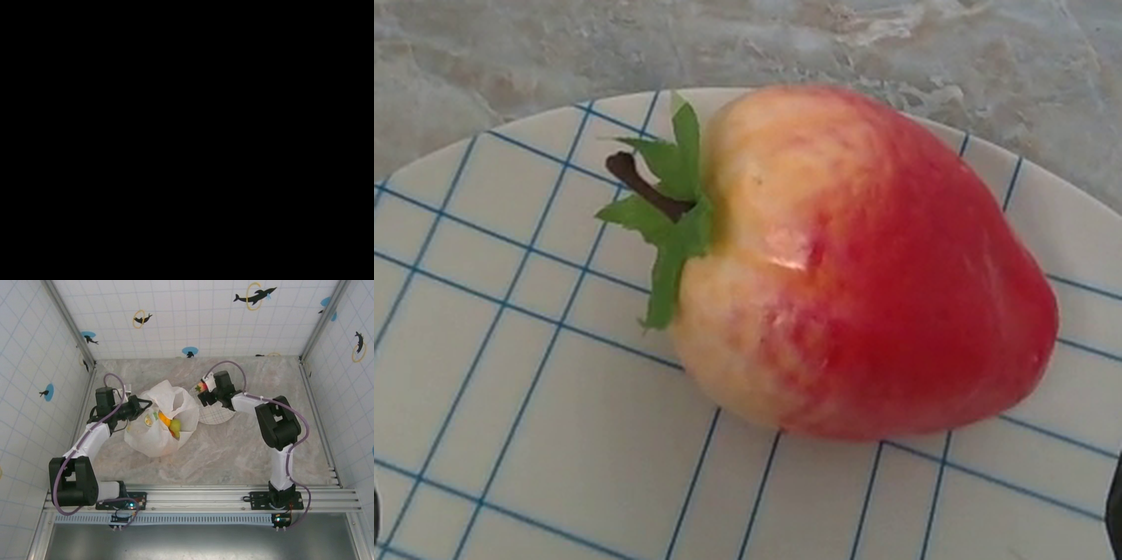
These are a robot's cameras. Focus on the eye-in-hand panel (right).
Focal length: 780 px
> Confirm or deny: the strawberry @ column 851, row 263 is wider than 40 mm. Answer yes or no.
yes
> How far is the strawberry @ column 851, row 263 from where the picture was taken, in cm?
11.1 cm
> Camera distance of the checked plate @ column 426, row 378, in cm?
14.9 cm
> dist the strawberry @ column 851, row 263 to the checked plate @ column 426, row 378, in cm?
8.9 cm
